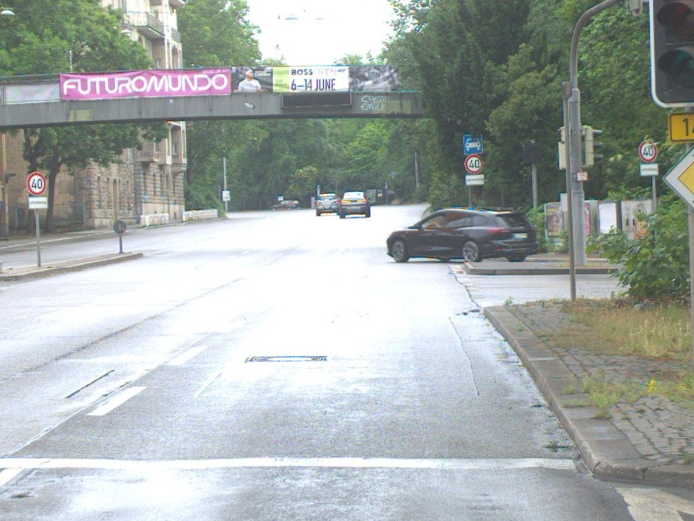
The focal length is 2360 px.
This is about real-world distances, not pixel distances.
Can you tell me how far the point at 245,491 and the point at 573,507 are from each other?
71.5 inches

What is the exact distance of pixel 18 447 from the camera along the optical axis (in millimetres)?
14986

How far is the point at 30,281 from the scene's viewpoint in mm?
46596

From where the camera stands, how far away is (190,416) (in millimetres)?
17325

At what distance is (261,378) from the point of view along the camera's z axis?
69.1 feet

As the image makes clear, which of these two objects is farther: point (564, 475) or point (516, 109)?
point (516, 109)

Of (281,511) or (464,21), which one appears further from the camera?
(464,21)

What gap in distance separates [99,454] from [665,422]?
368 centimetres

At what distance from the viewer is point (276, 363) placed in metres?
22.9

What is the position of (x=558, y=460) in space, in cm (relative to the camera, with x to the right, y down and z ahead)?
(127, 119, 1418)

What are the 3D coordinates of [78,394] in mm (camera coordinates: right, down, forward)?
(-2204, 1086, 19315)

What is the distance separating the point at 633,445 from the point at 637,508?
2.43 m

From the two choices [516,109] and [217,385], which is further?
[516,109]

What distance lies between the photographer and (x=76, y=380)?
70.1 feet

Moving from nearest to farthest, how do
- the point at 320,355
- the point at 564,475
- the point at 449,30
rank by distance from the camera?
the point at 564,475, the point at 320,355, the point at 449,30

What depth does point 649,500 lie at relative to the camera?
40.0ft

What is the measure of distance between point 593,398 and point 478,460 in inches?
125

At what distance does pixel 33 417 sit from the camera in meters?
17.3

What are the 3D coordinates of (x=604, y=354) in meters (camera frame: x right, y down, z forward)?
(2.34, 0.85, 21.46)

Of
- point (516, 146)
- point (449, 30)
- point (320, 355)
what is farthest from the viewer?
point (449, 30)

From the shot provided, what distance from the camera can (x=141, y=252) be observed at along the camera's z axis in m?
70.8

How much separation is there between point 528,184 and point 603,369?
52047 mm

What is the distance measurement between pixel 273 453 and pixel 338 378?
643 cm
